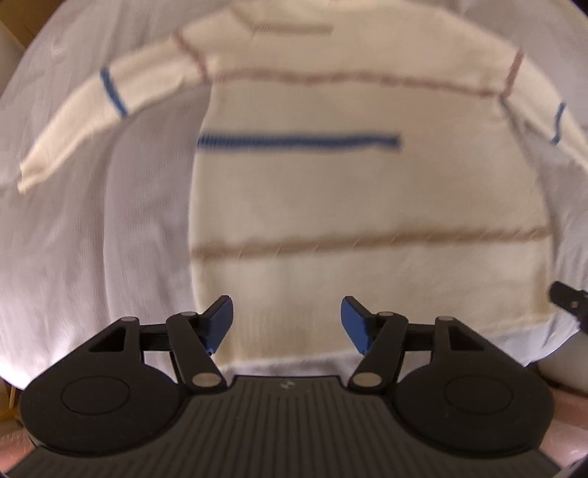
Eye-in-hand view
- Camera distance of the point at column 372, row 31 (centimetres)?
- Around 32.9 centimetres.
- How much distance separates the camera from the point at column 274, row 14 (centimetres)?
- Around 34.1 centimetres.
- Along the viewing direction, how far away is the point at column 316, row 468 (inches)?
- Around 1.4 inches.
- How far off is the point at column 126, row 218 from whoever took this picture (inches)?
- Around 10.6 inches.
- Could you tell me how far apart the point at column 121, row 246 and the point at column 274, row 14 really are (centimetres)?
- Around 41.4 centimetres.
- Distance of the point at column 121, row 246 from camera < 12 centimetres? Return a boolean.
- False
